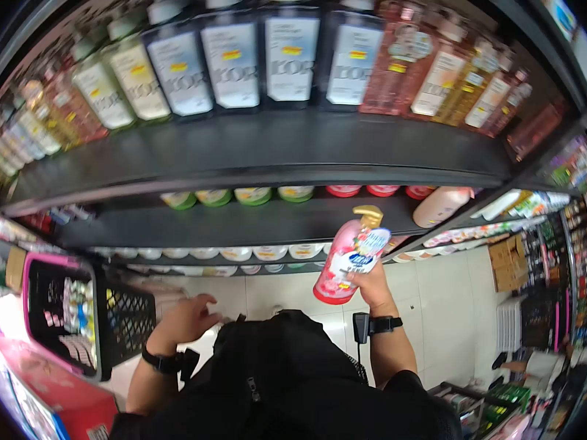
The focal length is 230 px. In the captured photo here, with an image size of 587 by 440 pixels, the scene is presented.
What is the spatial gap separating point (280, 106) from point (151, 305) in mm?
892

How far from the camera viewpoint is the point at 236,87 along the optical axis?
25.9 centimetres

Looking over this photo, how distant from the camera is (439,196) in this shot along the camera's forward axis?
0.49m

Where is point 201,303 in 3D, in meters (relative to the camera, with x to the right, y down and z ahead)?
(-0.173, 0.157, 0.378)

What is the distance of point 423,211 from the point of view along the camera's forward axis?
22.29 inches

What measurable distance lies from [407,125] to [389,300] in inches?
13.78

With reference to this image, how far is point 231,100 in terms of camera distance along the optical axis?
0.28 meters

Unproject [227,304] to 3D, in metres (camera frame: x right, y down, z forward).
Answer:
(-0.383, 0.495, 1.218)

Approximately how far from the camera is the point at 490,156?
0.35m

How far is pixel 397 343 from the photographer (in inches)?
14.82

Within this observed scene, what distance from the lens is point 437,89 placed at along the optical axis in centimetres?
25.7

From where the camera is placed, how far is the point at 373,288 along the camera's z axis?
0.42 m

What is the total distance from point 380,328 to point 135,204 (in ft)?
2.38

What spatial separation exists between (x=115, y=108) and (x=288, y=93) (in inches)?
10.96

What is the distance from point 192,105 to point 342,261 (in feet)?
1.24

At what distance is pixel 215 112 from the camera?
302mm

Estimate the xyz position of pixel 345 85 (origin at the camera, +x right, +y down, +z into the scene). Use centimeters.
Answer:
(7.3, -19.0, 27.2)
